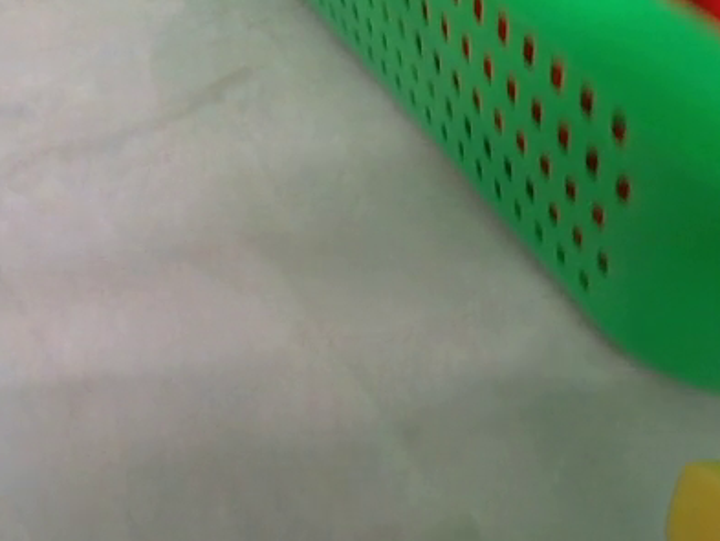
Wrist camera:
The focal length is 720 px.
- What's the camera's distance to pixel (678, 312)? (in centimeters) Round it.
- 14 centimetres
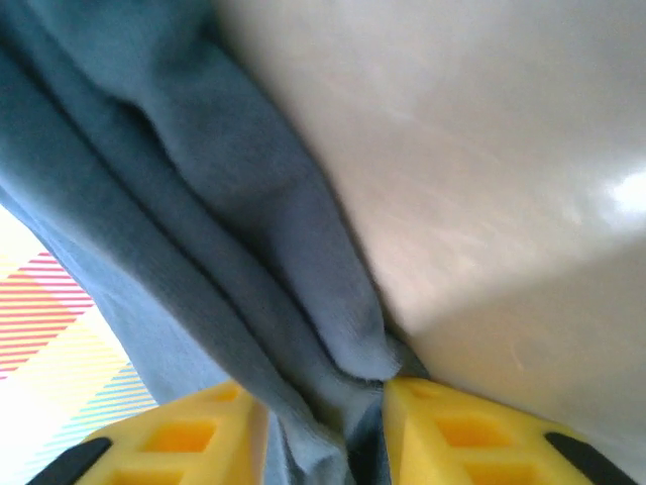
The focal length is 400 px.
- What's the camera's distance to pixel (155, 193)? (in centimeters) Round it.
- 8 centimetres
